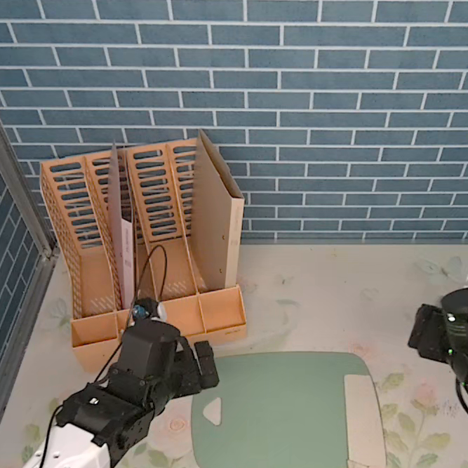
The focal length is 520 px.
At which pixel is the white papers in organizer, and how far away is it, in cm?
(123, 231), 86.1 cm
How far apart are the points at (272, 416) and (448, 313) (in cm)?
46.7
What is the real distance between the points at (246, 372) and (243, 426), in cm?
12.1
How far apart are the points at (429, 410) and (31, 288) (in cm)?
91.9
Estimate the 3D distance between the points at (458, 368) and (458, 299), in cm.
8.6
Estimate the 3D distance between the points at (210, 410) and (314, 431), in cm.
19.7
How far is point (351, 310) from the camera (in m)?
1.163
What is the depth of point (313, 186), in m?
1.145
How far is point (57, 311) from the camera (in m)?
1.101
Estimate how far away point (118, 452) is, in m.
0.561
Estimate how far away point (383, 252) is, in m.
1.229
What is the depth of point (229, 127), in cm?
103.1
